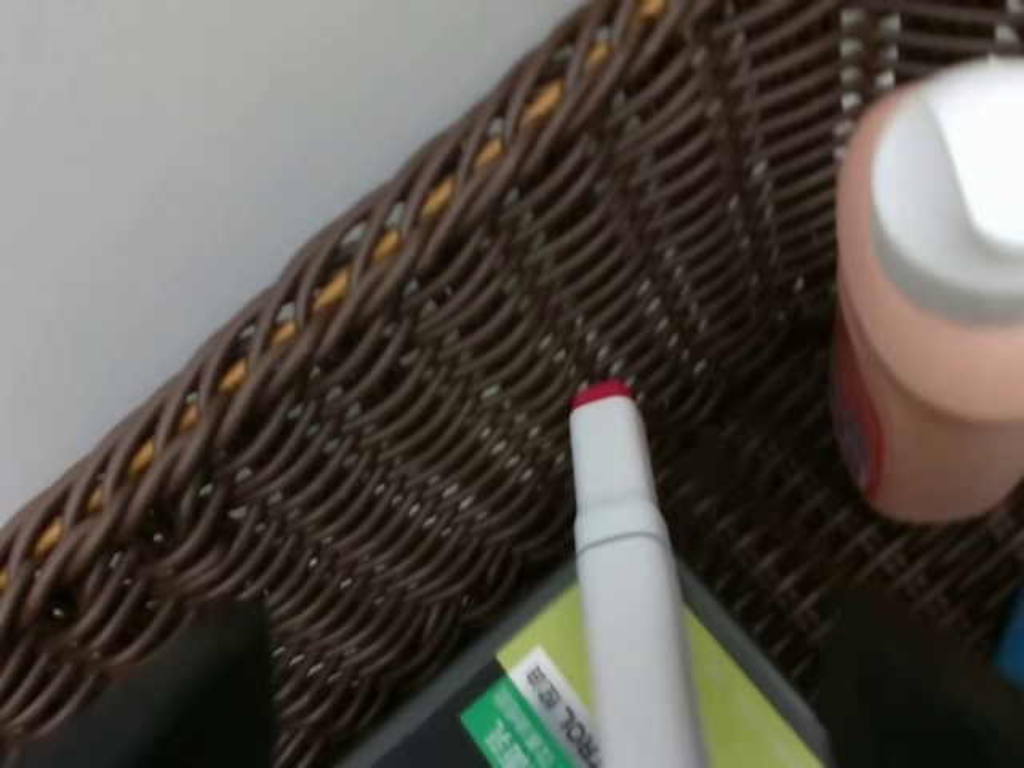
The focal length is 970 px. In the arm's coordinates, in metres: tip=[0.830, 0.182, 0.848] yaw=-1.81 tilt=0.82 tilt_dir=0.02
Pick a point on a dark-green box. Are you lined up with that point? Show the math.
Dark-green box: pixel (552, 704)
Going straight down, the gripper lands at: (587, 649)
Offset right in the picture ≈ -0.014 m
Offset up in the picture ≈ -0.005 m
Picture right, in the arm's axes = (cos(yaw), sin(yaw)) = (cos(-1.81), sin(-1.81)) = (-0.237, -0.972)
Picture up, in the arm's axes = (-sin(yaw), cos(yaw)) = (0.972, -0.237)
Move = offset right × picture right + offset up × picture up = -0.014 × (-0.237, -0.972) + (-0.005) × (0.972, -0.237) = (-0.002, 0.015) m
Goal = tip + move = (0.830, 0.182) + (-0.002, 0.015) = (0.828, 0.197) m
Distance to move = √((-0.002)² + 0.015²) = 0.015 m
Lined up (within 0.02 m)? 0.015 < 0.02, so yes
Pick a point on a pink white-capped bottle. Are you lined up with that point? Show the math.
Pink white-capped bottle: pixel (928, 290)
Going straight down, the gripper lands at: (587, 649)
Offset right in the picture ≈ 0.049 m
Offset up in the picture ≈ 0.034 m
Picture right, in the arm's axes = (cos(yaw), sin(yaw)) = (cos(-1.81), sin(-1.81)) = (-0.237, -0.972)
Picture up, in the arm's axes = (-sin(yaw), cos(yaw)) = (0.972, -0.237)
Move = offset right × picture right + offset up × picture up = 0.049 × (-0.237, -0.972) + 0.034 × (0.972, -0.237) = (0.021, -0.056) m
Goal = tip + move = (0.830, 0.182) + (0.021, -0.056) = (0.851, 0.126) m
Distance to move = √(0.021² + (-0.056)²) = 0.060 m
Lined up (within 0.02 m)? 0.060 ≥ 0.02, so no
